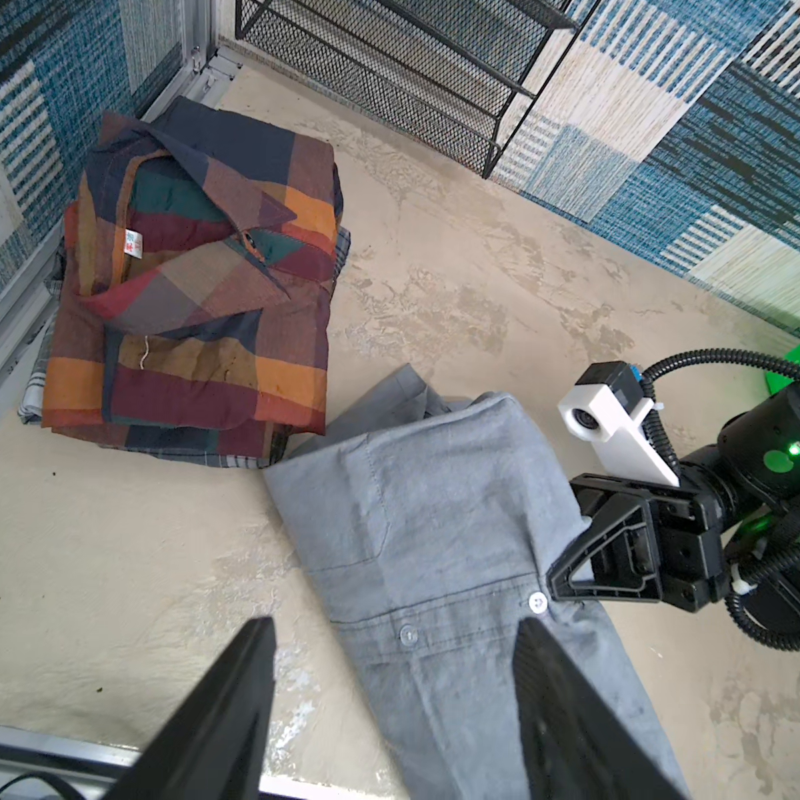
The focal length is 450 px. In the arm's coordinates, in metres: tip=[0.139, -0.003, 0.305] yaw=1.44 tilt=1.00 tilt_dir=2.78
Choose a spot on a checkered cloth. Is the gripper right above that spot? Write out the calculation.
Checkered cloth: at (31, 387)
Going straight down, the gripper lands at: (256, 647)
Error right in the picture ≈ -0.185 m
Error up in the picture ≈ 0.157 m
Picture right, in the arm's axes = (cos(yaw), sin(yaw)) = (cos(1.44), sin(1.44)) = (0.130, 0.991)
Picture up, in the arm's axes = (-sin(yaw), cos(yaw)) = (-0.991, 0.130)
Move = error right × picture right + error up × picture up = -0.185 × (0.130, 0.991) + 0.157 × (-0.991, 0.130) = (-0.180, -0.163) m
Goal = tip + move = (0.139, -0.003) + (-0.180, -0.163) = (-0.041, -0.166) m
Distance to move = √((-0.180)² + (-0.163)²) = 0.243 m
Lined up (within 0.02 m)? 0.243 ≥ 0.02, so no
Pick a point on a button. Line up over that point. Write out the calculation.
Button: at (539, 601)
Going straight down, the gripper lands at: (256, 647)
Error right in the picture ≈ 0.157 m
Error up in the picture ≈ 0.023 m
Picture right, in the arm's axes = (cos(yaw), sin(yaw)) = (cos(1.44), sin(1.44)) = (0.130, 0.991)
Picture up, in the arm's axes = (-sin(yaw), cos(yaw)) = (-0.991, 0.130)
Move = error right × picture right + error up × picture up = 0.157 × (0.130, 0.991) + 0.023 × (-0.991, 0.130) = (-0.002, 0.159) m
Goal = tip + move = (0.139, -0.003) + (-0.002, 0.159) = (0.137, 0.156) m
Distance to move = √((-0.002)² + 0.159²) = 0.159 m
Lined up already (within 0.02 m)? 0.159 ≥ 0.02, so no
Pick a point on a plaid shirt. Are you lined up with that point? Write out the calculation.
Plaid shirt: at (201, 291)
Going straight down, the gripper lands at: (256, 647)
Error right in the picture ≈ -0.080 m
Error up in the picture ≈ 0.222 m
Picture right, in the arm's axes = (cos(yaw), sin(yaw)) = (cos(1.44), sin(1.44)) = (0.130, 0.991)
Picture up, in the arm's axes = (-sin(yaw), cos(yaw)) = (-0.991, 0.130)
Move = error right × picture right + error up × picture up = -0.080 × (0.130, 0.991) + 0.222 × (-0.991, 0.130) = (-0.230, -0.050) m
Goal = tip + move = (0.139, -0.003) + (-0.230, -0.050) = (-0.091, -0.053) m
Distance to move = √((-0.230)² + (-0.050)²) = 0.235 m
Lined up (within 0.02 m)? 0.235 ≥ 0.02, so no
